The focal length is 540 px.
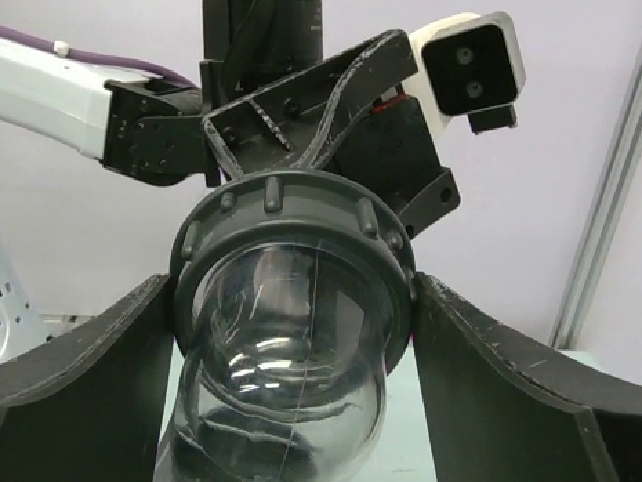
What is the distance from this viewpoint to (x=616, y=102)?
79.9cm

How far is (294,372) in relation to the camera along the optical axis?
0.125 m

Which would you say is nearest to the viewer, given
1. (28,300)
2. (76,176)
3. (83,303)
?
(28,300)

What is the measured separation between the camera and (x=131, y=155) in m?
0.348

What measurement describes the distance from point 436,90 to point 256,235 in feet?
0.637

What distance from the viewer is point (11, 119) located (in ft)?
1.208

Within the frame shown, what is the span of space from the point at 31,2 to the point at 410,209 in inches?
24.07

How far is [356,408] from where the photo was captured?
0.129m

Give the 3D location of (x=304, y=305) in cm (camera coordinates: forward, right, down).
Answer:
(12.8, -0.4, 1.5)

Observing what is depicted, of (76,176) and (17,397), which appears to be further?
(76,176)

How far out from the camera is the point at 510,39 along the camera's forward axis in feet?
0.871

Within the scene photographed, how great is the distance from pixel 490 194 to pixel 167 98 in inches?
23.74

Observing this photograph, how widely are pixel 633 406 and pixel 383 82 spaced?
198mm

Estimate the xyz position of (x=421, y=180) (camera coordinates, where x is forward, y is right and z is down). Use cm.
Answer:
(28.2, 5.2, -3.2)

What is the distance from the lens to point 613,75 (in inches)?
30.77

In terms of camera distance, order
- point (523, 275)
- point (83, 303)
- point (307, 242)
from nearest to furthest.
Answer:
point (307, 242), point (83, 303), point (523, 275)

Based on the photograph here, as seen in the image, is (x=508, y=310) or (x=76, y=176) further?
(x=508, y=310)

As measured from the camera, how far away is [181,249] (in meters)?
0.139

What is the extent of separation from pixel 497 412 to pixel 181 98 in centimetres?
31.5

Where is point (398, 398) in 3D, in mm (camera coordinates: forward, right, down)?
(734, 103, 210)

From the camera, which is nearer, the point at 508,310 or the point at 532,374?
the point at 532,374

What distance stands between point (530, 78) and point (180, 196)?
1.723ft

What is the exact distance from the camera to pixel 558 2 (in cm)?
73.1
